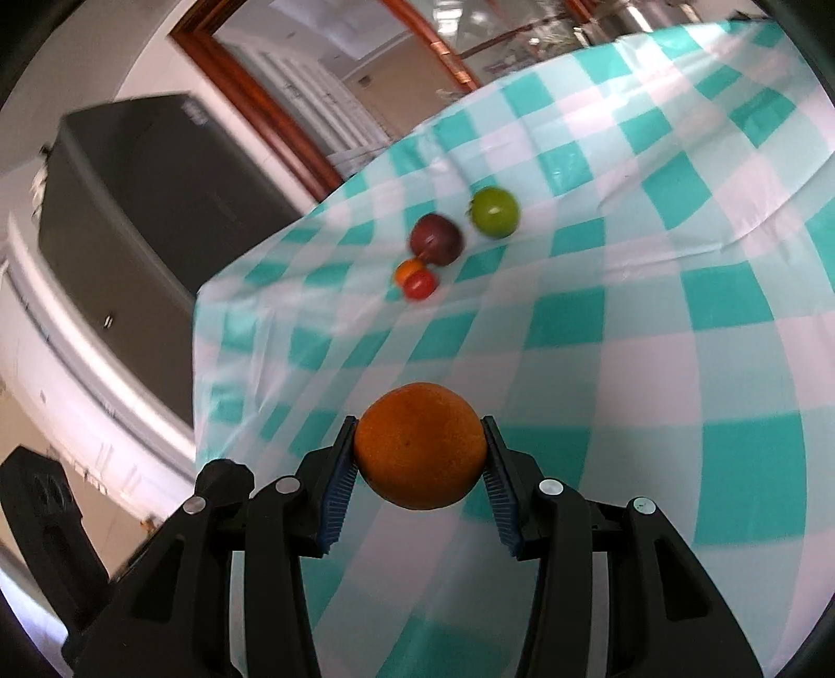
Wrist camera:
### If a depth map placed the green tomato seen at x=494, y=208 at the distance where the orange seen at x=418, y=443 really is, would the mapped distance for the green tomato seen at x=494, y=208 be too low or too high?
too low

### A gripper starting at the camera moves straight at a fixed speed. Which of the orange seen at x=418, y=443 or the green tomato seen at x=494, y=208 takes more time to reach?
the green tomato

